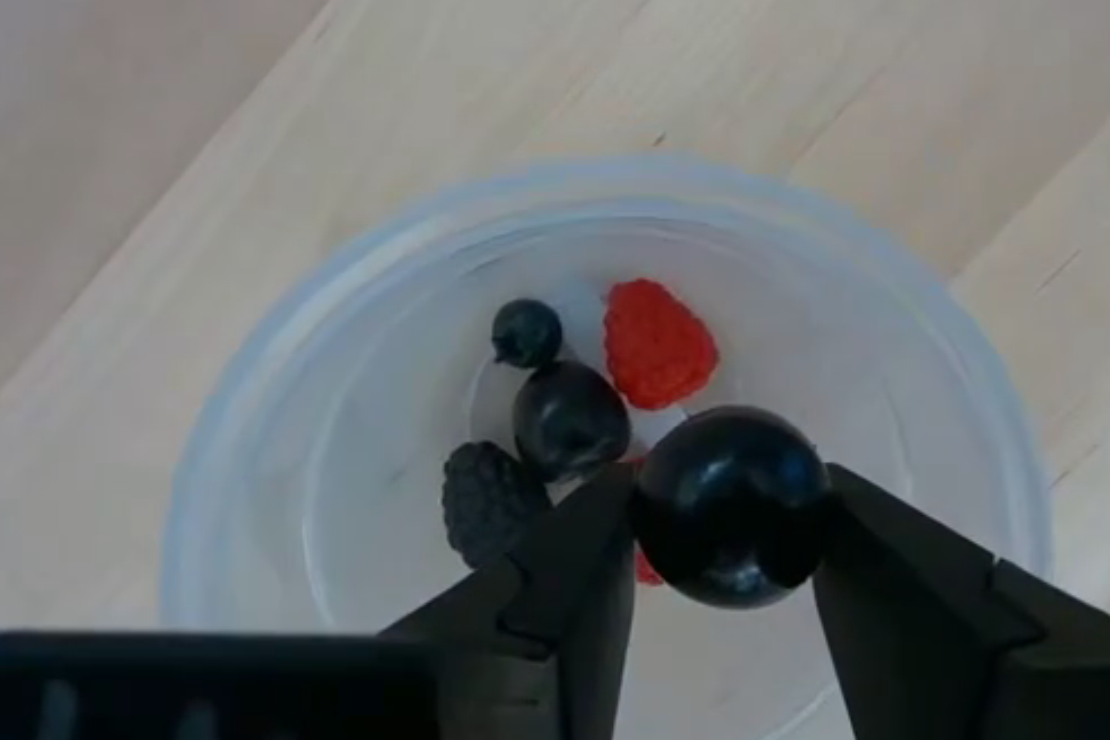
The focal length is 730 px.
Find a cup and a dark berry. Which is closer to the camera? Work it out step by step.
Cup: at (253, 445), depth ≈ 17.5 cm
Dark berry: at (729, 501), depth ≈ 9.0 cm
Compare the depths: 9.0 < 17.5
Closer to the camera: dark berry
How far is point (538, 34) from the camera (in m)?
0.167
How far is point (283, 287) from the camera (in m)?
0.170
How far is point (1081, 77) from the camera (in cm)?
18.6
